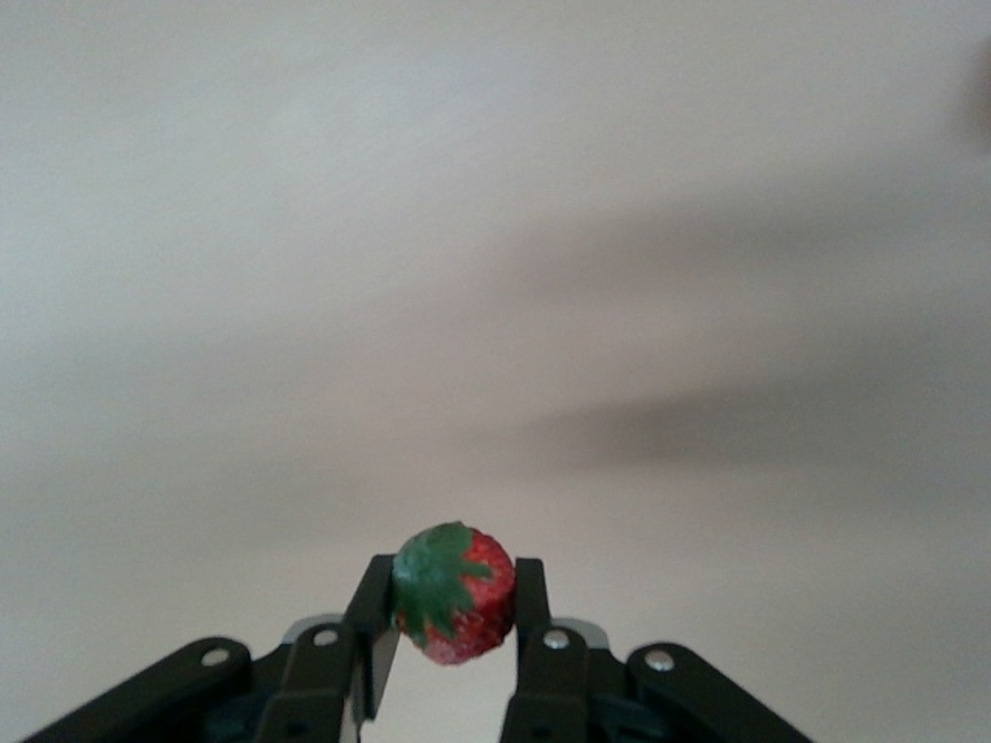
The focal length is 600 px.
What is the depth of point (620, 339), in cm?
25.4
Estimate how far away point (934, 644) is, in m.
0.28
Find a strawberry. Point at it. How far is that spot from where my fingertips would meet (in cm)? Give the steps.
Where the fingertips would meet: pixel (459, 592), depth ≈ 16.4 cm
Strawberry: pixel (452, 571), depth ≈ 13.7 cm
Ahead = object depth - fingertip depth = 13.7 - 16.4 = -2.7 cm
Right of the fingertips ≈ 0.0 cm
Down from the fingertips ≈ -1.4 cm
Total distance = sqrt(ahead^2 + right^2 + down^2) = sqrt((-2.7)^2 + 0.0^2 + (-1.4)^2) = 3.0 cm
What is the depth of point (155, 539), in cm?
32.2
